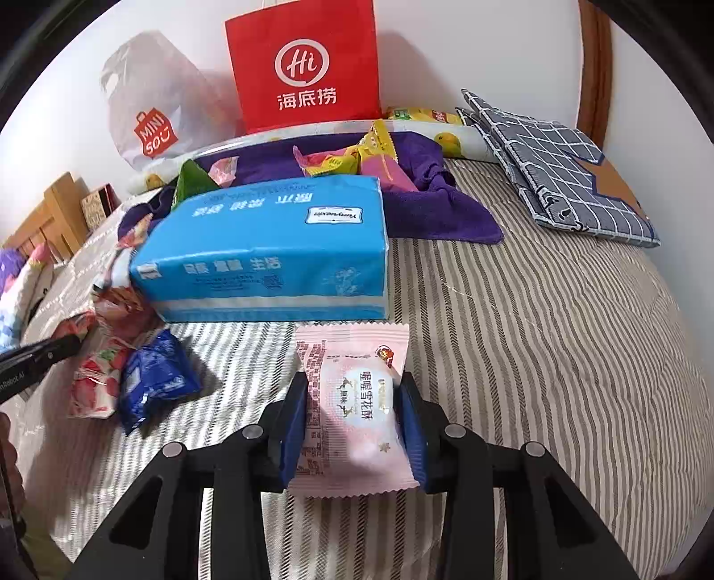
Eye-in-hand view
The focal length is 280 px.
### Measure how far the blue tissue pack @ (268, 250) and the pink nougat packet @ (353, 406) are from each other. Answer in cm.
That's roughly 7.8cm.

### How far away does the blue tissue pack @ (268, 250) sit from the point where this was shot? Answer in cm.
The camera is 12.0cm from the blue tissue pack @ (268, 250).

### How far is pixel (457, 169) away from pixel (255, 318)? Answer in cm.
Just about 32.1cm.

### For the log: distance between pixel (243, 145) and pixel (451, 109)? Answer in cm.
Just about 38.9cm.

### Who's closer to the camera, the pink nougat packet @ (353, 406) or pixel (159, 230)?
The pink nougat packet @ (353, 406), by the look of it.

### How far from the camera would you say pixel (173, 370) is? Answer in cm.
12.5cm from the camera.

